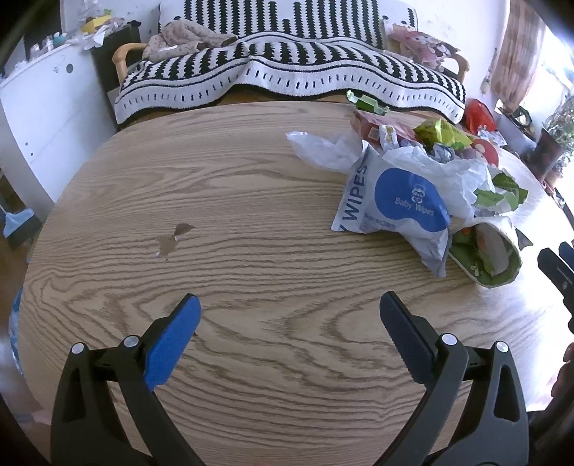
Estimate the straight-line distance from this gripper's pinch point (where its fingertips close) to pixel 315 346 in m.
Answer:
0.050

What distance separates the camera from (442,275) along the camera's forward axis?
0.521ft

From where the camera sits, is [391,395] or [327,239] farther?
[327,239]

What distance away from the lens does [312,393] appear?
12.0 cm

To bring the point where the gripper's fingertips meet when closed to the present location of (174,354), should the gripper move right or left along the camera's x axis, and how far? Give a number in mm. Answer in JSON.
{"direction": "left", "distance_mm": 47}

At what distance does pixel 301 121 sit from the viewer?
0.310m

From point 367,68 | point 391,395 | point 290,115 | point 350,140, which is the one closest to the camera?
point 391,395

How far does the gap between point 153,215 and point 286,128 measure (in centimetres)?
21.5

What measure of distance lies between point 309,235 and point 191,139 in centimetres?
23.3

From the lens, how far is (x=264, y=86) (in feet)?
2.179

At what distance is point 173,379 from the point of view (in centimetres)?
11.9

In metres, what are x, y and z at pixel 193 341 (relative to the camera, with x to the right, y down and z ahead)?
(-0.070, 0.080, 0.138)

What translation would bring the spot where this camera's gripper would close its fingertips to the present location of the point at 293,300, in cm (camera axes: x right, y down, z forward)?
(0.5, 1.6, 2.9)

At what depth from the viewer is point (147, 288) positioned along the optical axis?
0.158 metres

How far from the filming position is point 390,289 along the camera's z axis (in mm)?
164

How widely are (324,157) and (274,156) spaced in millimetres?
70

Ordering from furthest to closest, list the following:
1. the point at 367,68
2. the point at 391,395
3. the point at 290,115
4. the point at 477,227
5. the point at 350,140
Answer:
the point at 367,68
the point at 290,115
the point at 350,140
the point at 477,227
the point at 391,395

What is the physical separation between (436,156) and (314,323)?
0.233 metres

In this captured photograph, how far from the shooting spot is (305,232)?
7.64 inches

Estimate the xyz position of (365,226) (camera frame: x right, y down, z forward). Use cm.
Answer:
(6.8, -0.6, 18.4)

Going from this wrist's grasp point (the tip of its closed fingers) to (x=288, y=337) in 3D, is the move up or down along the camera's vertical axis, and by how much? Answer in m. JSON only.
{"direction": "down", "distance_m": 0.039}

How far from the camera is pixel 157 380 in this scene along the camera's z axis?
0.055 metres

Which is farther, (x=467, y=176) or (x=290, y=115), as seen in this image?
(x=290, y=115)

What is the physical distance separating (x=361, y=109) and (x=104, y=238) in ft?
1.416

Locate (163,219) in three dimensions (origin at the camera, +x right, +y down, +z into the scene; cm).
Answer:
(-12.7, -1.3, 20.0)

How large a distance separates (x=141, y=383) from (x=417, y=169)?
215mm
